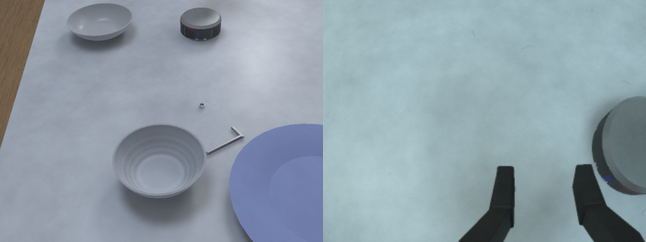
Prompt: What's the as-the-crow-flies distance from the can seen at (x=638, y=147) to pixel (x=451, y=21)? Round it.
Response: ~23 cm.

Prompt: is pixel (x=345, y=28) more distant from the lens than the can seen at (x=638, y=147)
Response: Yep.

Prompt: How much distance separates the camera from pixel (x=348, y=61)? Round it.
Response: ~26 cm.

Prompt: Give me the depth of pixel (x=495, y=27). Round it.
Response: ~26 cm.

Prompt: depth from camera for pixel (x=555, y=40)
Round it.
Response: ~25 cm.

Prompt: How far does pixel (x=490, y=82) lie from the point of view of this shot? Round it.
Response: ~24 cm.

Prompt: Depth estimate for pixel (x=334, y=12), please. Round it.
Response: ~29 cm.

